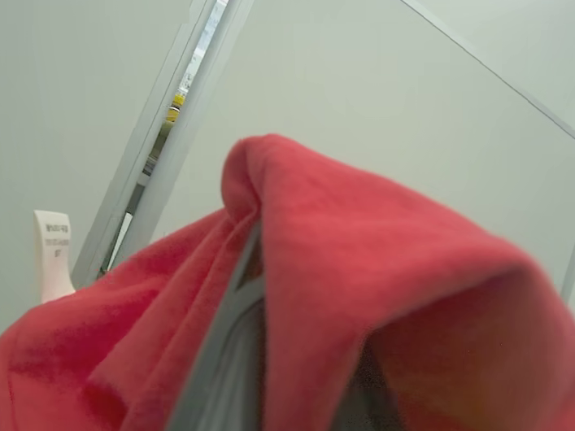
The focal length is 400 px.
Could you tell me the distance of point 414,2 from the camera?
709mm

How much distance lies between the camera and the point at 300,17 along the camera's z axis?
0.625 m

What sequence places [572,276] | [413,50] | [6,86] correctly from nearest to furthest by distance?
[6,86] → [413,50] → [572,276]

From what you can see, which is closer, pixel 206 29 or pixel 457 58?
pixel 206 29

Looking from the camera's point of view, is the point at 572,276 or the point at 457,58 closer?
the point at 457,58

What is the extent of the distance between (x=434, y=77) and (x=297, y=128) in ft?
1.052

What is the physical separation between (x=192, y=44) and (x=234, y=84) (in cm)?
8.1

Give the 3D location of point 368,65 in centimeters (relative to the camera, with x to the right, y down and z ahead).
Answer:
(14.3, -26.5, 69.6)

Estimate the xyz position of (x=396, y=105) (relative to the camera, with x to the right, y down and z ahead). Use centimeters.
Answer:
(20.2, -20.5, 73.4)

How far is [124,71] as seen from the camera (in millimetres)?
536

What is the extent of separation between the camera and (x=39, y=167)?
1.653 ft

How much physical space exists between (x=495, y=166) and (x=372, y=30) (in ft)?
1.412

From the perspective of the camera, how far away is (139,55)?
21.32 inches

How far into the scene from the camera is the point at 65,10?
49.5 cm

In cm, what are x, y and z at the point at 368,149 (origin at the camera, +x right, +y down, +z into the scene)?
(14.7, -12.1, 72.2)

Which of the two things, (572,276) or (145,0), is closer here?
(145,0)

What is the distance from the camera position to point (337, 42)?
2.173ft

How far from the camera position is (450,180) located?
82.6cm

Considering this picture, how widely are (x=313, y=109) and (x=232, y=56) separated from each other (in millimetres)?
156

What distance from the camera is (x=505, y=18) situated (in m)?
0.819

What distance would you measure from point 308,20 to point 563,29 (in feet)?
2.284

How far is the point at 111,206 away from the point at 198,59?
9.48 inches

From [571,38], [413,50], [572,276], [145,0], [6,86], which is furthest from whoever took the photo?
[572,276]
